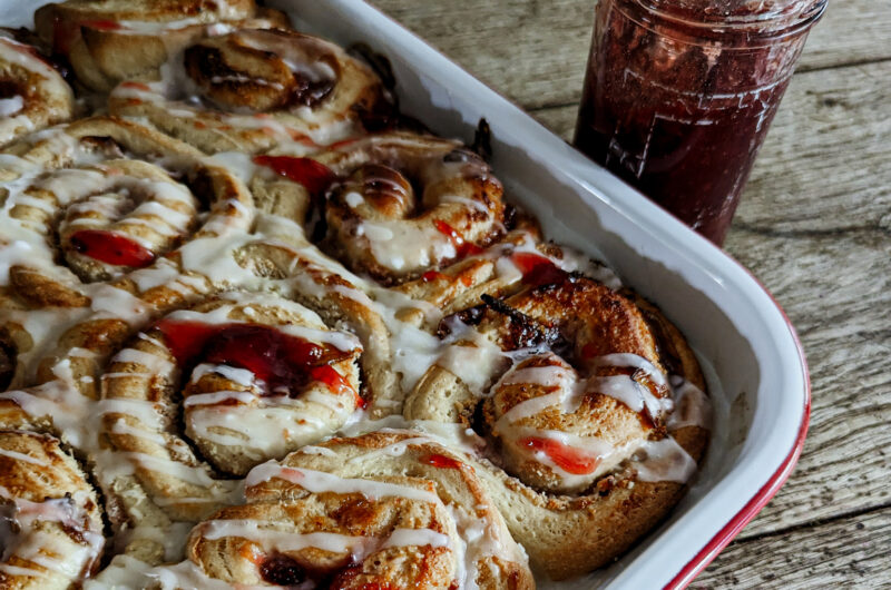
Point column 194, row 175 is less than 76 cm from camera, true? Write 1 for yes and 0 for no. -> 1
please estimate depth for the sweet roll located at column 256, row 94
(Unit: cm) -> 43.3 cm.
How far off is the baked dough spiral located at column 573, row 411 from whoever took this picture, in cm? -> 35.5 cm.
Tell me the distance from the camera to the glazed sweet roll located at column 361, row 522. (Unit: cm) -> 32.1 cm.
From where this photo was taken, how far away is point column 371, row 248, in cm? -> 39.1 cm.
